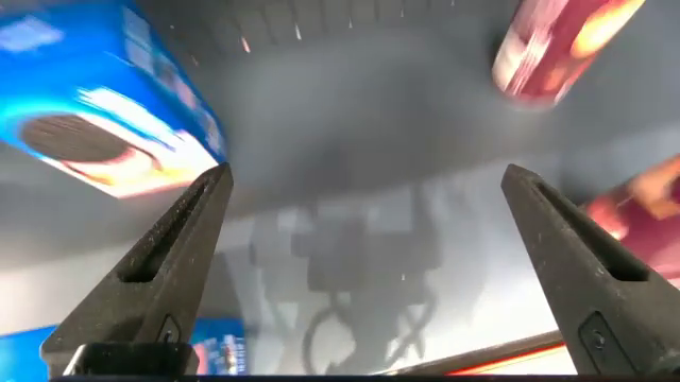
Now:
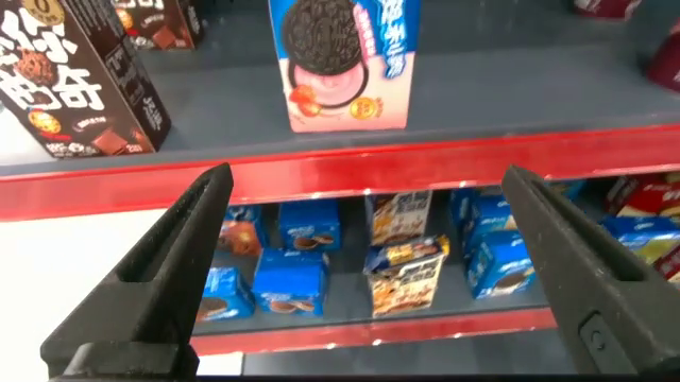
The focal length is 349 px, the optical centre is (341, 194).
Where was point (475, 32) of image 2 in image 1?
[359, 141]
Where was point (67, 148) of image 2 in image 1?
out of view
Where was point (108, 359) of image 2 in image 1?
on the gripper
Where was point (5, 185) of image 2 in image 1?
out of view
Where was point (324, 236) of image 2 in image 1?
hidden
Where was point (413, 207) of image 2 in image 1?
hidden
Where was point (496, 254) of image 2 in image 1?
hidden
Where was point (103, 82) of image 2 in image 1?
out of view
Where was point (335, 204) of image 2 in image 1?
hidden
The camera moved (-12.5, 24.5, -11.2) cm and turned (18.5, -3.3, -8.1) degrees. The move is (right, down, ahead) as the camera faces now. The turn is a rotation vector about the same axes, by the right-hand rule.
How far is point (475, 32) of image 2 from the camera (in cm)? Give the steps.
Match in image 1: (359, 141)
Lens distortion: small
Without the rotation = (359, 141) rotated by (-18.5, 3.3, 8.1) degrees = (379, 259)
Shift in y = 259 - 32 = 227 px
Pixels from centre = 259 - 194 = 65 px
Depth = (focal length * move down - pixels from centre * move ahead) / shift = (349 * 24.5 - 65 * (-11.2)) / 227 = (8550.5 - (-728)) / 227 = 9278.5 / 227 = 40.9 cm
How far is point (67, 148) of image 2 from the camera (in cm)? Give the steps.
Match in image 1: out of view, so can't triangulate
Estimated depth: about 28.3 cm
